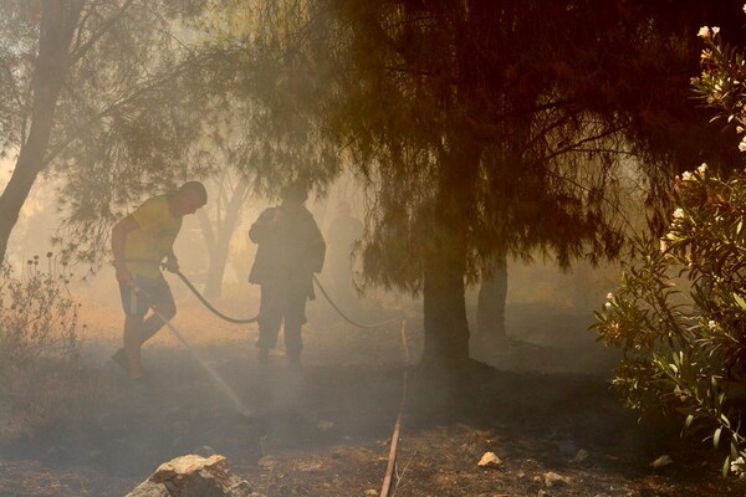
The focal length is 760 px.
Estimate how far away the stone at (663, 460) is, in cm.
566.4
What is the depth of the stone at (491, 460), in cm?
578.1
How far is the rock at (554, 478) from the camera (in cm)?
535.4
